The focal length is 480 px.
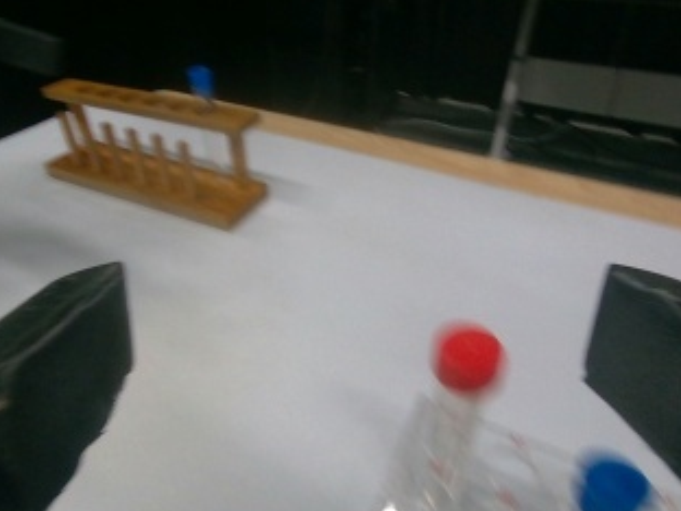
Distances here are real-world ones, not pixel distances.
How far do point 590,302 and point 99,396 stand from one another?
0.353 meters

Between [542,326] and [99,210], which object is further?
[99,210]

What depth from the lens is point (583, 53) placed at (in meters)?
1.743

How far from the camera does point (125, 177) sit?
45.3 cm

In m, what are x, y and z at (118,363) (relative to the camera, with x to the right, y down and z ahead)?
(-0.039, 0.019, 0.081)

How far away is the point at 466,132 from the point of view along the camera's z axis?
2057mm

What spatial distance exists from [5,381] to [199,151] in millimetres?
519

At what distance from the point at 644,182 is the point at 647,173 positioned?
6.9 centimetres

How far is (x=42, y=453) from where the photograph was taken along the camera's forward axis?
0.201 feet

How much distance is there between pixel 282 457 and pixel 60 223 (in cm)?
31.5

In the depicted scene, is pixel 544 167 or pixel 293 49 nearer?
pixel 293 49

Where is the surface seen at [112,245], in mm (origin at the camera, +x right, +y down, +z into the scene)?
(-197, -8, 396)

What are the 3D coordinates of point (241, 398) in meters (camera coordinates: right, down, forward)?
(-0.060, 0.086, 0.281)

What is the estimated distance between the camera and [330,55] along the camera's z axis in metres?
1.597

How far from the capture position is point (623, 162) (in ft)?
5.976

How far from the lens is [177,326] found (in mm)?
325

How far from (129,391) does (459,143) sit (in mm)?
1882

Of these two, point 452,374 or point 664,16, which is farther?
point 664,16

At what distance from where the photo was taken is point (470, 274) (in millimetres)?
375

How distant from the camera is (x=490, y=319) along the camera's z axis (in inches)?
13.23

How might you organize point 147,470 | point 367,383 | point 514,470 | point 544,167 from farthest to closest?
1. point 544,167
2. point 367,383
3. point 147,470
4. point 514,470

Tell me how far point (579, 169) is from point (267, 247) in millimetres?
1693

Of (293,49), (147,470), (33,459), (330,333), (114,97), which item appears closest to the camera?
(33,459)
